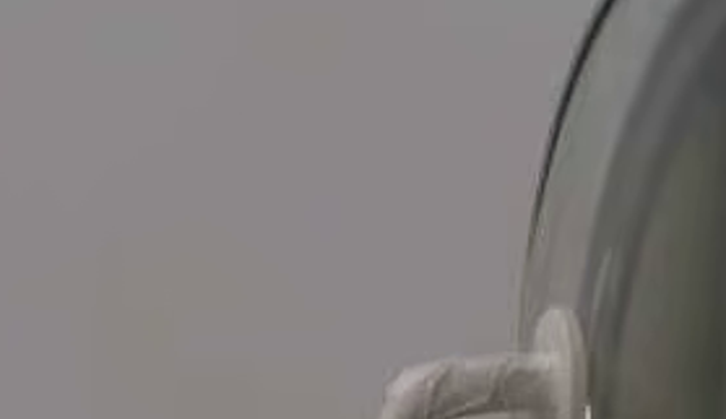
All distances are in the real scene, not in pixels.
Operator: Determine the distance from the spot at [157, 149] to the spot at [394, 284].
Robot: 18.0 cm
Operator: What is the distance between the spot at [573, 22] and the spot at [199, 368], measured point to point?
Robot: 35.2 cm
Operator: What's the distance to the spot at [573, 22] from the camera position?
Robot: 62.3 cm
Operator: How far is it from the spot at [349, 115] over to the spot at [92, 79]?
Robot: 17.2 cm
